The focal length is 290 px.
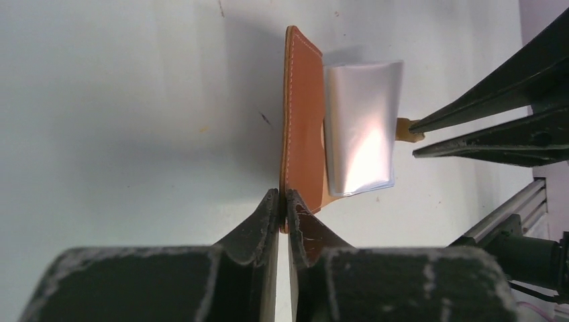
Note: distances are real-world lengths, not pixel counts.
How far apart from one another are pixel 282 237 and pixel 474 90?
0.499 feet

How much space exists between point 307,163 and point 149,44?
105mm

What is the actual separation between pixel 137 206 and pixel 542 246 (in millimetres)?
478

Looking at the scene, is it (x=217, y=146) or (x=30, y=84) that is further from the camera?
(x=217, y=146)

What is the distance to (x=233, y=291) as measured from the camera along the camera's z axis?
44 millimetres

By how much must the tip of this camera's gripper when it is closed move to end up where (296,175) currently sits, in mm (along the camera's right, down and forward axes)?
(7, -11, 2)

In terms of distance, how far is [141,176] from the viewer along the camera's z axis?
143 millimetres

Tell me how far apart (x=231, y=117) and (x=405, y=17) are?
23.3 cm

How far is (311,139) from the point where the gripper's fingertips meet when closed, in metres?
0.042

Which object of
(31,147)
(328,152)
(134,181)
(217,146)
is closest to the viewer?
(31,147)

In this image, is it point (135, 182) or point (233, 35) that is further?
point (233, 35)

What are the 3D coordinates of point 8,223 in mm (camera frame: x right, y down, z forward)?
(-110, 25, 114)

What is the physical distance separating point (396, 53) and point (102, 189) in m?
0.273

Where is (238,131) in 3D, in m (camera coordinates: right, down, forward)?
(-0.029, -0.019, 0.177)

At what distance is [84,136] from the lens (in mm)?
130

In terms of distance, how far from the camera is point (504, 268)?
1.289ft

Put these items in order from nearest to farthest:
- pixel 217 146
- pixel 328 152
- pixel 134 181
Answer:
pixel 134 181, pixel 217 146, pixel 328 152

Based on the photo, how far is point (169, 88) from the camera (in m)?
0.153

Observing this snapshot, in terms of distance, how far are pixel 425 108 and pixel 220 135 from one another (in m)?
0.245

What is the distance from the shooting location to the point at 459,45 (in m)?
0.374

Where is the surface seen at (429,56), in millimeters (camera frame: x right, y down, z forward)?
(162, -119, 324)

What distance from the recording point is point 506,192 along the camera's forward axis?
47.2 cm

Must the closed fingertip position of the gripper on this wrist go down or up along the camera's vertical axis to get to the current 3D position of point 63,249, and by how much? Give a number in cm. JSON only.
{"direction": "down", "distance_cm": 2.0}

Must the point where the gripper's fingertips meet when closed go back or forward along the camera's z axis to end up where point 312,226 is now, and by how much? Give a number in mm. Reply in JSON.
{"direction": "back", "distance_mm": 54}

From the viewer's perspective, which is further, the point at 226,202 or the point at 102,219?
the point at 226,202

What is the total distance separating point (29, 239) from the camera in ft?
0.385

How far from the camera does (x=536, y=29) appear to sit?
572 mm
